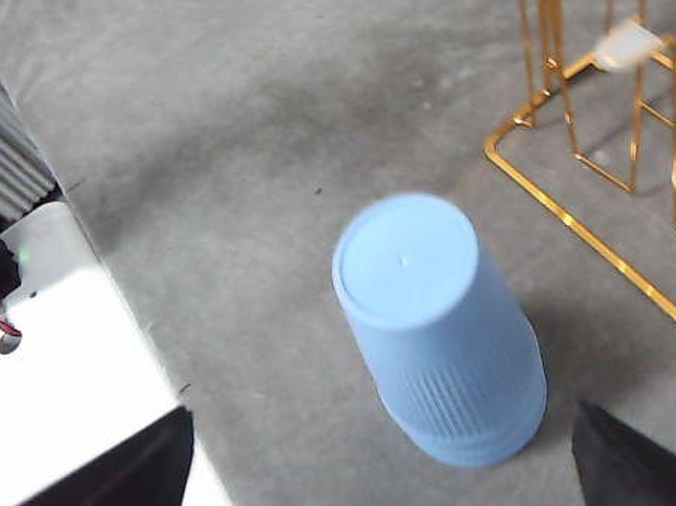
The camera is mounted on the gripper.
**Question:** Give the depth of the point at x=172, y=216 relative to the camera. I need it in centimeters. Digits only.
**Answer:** 51.1

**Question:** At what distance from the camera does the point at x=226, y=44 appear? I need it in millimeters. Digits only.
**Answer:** 598

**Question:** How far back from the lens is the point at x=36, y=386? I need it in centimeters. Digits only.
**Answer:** 47.0

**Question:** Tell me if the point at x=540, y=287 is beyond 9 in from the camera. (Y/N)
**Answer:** Y

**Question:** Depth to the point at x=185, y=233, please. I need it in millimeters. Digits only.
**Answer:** 498

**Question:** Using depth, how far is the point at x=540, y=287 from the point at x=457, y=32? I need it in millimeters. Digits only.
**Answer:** 228

